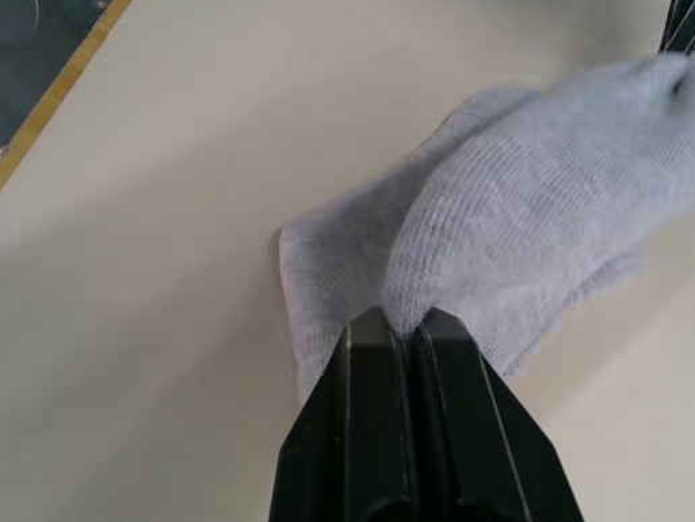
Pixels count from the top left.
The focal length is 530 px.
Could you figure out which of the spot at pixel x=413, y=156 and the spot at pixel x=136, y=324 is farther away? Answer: The spot at pixel x=413, y=156 is further.
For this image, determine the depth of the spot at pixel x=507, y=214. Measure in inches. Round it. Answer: 4 inches.
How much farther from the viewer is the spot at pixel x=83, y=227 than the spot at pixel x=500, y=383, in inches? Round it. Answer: by 3 inches
